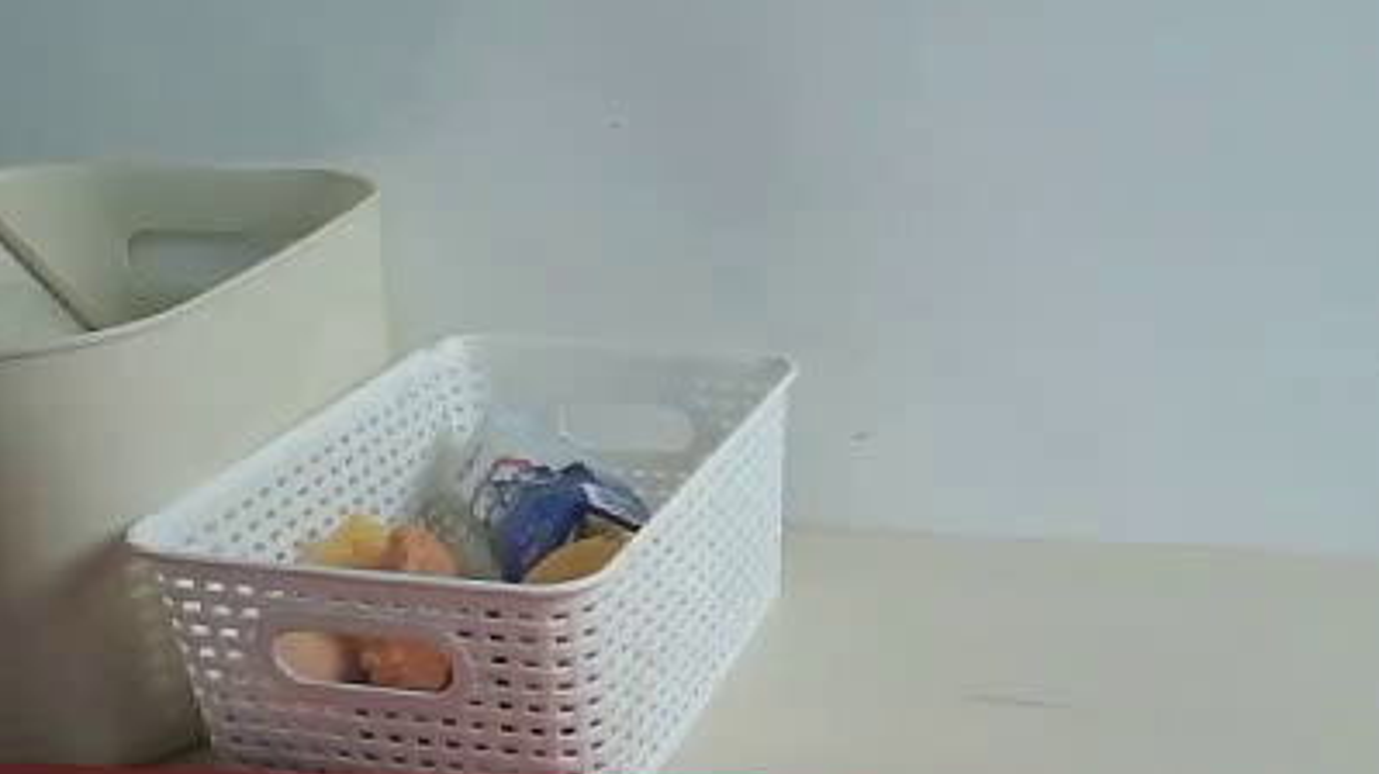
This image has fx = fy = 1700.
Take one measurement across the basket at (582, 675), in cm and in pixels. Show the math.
Actual span ≈ 21.7 cm
Edge pixels: (132, 540), (778, 571)
Span in the image = √((778 - 132)² + (571 - 540)²) = 647 px
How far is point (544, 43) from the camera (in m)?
0.634
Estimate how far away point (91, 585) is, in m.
0.511
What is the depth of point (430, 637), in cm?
47.5
